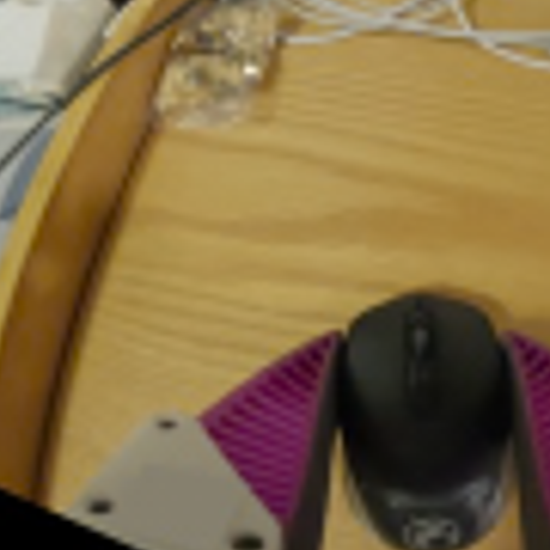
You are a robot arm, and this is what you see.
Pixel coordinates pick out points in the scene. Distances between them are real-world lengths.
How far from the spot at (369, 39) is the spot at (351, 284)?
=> 13.7 cm
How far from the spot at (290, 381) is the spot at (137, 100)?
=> 19.0 cm
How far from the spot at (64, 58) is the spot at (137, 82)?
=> 21.1 cm
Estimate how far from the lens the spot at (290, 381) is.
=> 14.1 cm
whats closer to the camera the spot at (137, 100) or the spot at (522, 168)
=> The spot at (522, 168)
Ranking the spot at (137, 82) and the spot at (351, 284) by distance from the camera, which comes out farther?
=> The spot at (137, 82)
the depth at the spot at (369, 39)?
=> 26.5 cm
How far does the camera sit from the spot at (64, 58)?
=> 42.1 cm
